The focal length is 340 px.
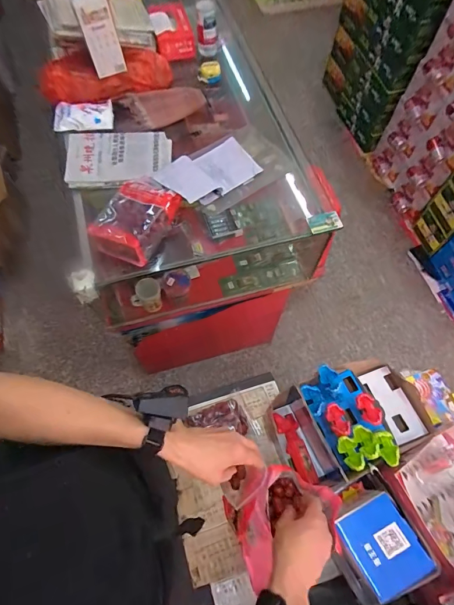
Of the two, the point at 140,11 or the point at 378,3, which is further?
the point at 378,3

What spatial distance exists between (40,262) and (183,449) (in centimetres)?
146.2

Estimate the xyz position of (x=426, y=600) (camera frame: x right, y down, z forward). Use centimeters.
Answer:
(34.7, 52.0, 55.3)

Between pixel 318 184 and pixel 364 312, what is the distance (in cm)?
65.6

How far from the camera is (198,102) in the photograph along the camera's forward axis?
43.49 inches

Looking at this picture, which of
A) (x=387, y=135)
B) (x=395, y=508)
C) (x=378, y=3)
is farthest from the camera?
(x=387, y=135)

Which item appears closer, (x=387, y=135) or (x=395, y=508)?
(x=395, y=508)

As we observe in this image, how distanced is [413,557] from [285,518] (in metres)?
0.20

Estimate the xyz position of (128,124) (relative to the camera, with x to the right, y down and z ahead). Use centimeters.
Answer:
(-30.1, -53.8, 107.7)

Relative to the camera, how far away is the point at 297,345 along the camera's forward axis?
63.79 inches

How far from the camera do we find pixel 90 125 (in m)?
1.06

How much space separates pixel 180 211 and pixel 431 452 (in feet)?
3.19

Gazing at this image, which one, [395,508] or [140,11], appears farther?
[140,11]

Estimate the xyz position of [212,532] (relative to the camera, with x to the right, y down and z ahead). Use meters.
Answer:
(-0.032, 0.497, 0.684)

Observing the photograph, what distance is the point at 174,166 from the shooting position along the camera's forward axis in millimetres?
946

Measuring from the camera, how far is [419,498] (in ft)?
2.21

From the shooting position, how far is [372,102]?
194.6cm

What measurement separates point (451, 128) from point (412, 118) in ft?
0.94

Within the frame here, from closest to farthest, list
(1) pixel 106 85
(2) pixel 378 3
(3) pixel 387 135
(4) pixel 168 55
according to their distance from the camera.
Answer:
(1) pixel 106 85 < (4) pixel 168 55 < (2) pixel 378 3 < (3) pixel 387 135

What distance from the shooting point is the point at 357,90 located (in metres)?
2.02

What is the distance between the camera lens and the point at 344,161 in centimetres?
210.1

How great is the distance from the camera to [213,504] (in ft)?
2.33

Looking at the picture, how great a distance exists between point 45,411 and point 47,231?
1.60 meters
